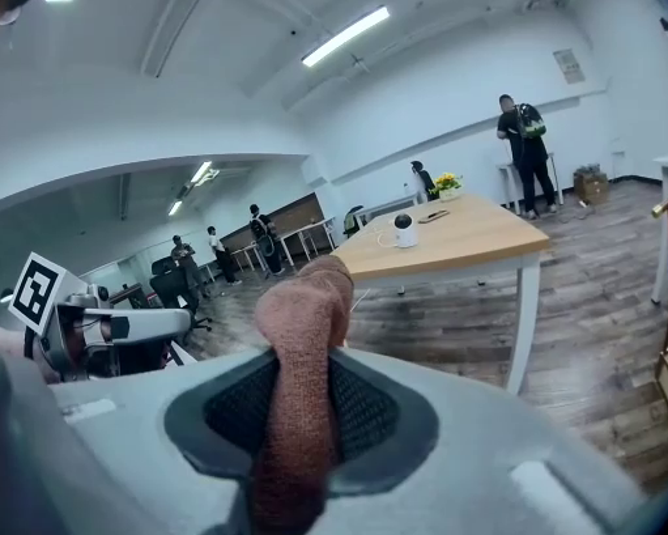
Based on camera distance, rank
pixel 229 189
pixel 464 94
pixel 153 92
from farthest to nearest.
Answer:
pixel 229 189 → pixel 464 94 → pixel 153 92

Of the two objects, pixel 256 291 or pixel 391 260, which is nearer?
pixel 391 260

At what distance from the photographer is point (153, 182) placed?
3.405 meters

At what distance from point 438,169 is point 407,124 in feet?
3.006

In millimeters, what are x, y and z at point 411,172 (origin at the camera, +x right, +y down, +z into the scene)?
(1410, -1659, 3211)

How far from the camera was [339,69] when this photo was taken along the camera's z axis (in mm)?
2382

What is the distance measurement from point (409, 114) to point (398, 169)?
0.973m

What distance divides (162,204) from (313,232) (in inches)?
199.03

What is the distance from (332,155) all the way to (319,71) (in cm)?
157.3

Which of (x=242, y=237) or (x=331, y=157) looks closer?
(x=331, y=157)

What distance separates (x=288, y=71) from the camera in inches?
85.08

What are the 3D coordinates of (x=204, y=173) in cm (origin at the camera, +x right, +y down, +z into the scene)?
(-290.0, -211.4, 357.2)

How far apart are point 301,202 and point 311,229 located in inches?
27.40

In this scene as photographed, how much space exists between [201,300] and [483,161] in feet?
21.009

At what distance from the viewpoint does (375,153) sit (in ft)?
10.630

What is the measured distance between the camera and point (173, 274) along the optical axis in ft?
6.735

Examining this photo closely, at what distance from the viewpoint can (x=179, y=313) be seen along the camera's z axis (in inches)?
6.15

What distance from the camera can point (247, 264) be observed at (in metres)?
5.984

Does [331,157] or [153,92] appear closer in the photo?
[153,92]

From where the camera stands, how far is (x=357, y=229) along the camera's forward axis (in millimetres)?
3722

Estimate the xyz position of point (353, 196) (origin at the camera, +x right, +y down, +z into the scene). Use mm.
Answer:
(425, -1439, 3904)

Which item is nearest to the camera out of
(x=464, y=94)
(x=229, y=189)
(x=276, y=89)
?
(x=464, y=94)

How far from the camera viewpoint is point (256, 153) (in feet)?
8.089
